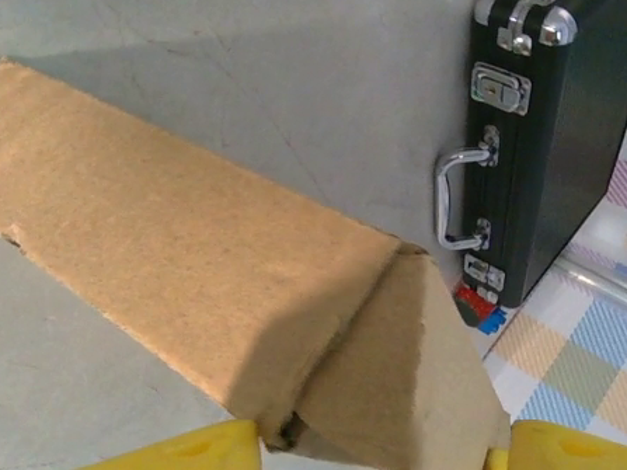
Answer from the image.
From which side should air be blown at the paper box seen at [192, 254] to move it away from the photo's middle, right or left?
right

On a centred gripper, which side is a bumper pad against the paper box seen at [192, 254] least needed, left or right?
right

